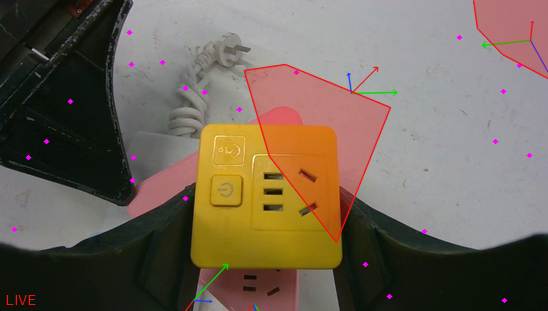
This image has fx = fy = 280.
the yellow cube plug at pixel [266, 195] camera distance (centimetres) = 11
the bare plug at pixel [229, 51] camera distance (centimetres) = 30
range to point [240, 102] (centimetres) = 29
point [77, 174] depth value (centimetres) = 16
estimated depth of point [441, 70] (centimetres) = 33
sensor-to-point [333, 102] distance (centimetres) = 30
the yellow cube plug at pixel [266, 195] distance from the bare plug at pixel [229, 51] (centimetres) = 24
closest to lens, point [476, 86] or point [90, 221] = point [90, 221]
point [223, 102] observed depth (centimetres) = 28
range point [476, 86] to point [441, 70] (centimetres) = 4
